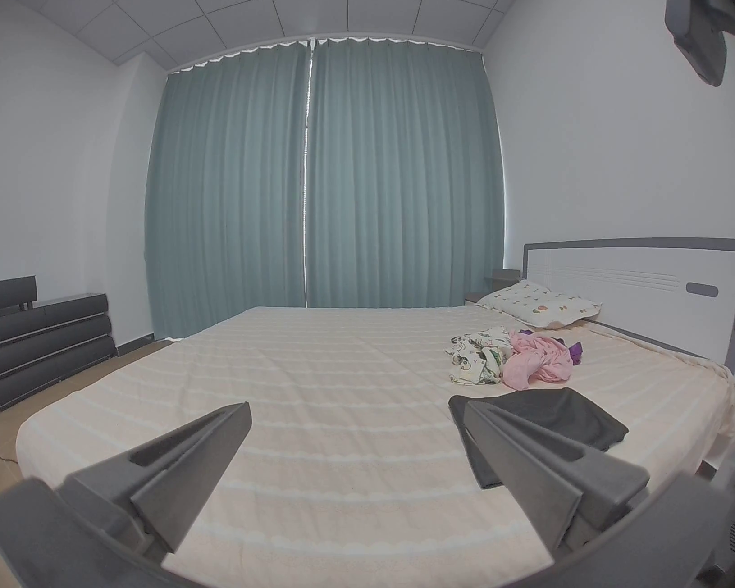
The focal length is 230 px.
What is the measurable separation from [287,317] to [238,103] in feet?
6.602

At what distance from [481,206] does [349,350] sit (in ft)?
5.791

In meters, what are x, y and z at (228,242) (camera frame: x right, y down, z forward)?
(-1.168, -0.437, 1.757)

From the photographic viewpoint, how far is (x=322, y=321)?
1194 mm

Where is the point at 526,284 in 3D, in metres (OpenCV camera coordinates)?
(1.105, -0.066, 1.452)

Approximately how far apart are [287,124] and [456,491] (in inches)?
91.70

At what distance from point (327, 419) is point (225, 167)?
2147mm

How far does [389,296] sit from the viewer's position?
6.215ft

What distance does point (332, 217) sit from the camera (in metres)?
1.779

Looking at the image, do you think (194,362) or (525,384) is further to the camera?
(194,362)

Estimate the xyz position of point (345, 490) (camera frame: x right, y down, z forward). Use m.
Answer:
(-0.028, 0.272, 0.263)

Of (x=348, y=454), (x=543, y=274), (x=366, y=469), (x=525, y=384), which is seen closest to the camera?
(x=366, y=469)

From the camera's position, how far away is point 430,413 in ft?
1.466

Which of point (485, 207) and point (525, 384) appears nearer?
point (525, 384)

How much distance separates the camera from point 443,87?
1647 mm

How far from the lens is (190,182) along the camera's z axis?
1.648m

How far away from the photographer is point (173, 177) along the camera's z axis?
5.321 ft

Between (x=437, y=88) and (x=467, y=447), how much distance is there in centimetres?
252.8

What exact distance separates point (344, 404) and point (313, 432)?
0.110 m

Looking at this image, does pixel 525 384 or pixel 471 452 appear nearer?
pixel 471 452

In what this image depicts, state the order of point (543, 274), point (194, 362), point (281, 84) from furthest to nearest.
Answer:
point (281, 84) > point (543, 274) > point (194, 362)

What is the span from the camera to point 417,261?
1869 millimetres

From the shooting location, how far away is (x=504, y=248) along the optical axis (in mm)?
1878
